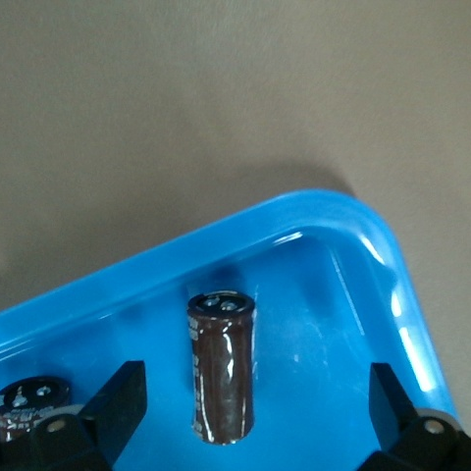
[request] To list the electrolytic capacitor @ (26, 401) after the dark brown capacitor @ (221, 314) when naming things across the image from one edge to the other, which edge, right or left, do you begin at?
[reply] right
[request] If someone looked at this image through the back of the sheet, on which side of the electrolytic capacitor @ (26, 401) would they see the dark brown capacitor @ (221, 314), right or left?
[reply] left
